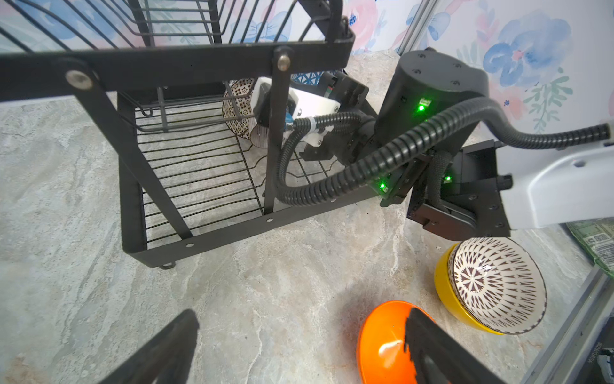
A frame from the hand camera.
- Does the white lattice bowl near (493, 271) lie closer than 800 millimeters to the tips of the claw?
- Yes.
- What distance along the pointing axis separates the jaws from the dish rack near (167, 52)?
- Approximately 5.9 centimeters.
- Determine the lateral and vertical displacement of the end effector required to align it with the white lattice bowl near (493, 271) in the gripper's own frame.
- 28.3 centimeters to the right and 14.4 centimeters down.
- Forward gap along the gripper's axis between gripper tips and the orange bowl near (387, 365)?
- Approximately 8.6 centimeters.
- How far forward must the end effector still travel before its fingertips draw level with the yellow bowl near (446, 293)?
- Approximately 14.0 centimeters.
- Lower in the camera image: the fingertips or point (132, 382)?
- Point (132, 382).
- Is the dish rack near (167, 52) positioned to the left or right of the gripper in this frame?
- Left.
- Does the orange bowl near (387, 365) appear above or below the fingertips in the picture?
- Below.
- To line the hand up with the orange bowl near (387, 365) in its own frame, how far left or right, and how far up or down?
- 10.6 centimeters to the right and 20.4 centimeters down.
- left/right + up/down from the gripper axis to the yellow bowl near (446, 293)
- 19.7 centimeters to the right and 15.1 centimeters down.
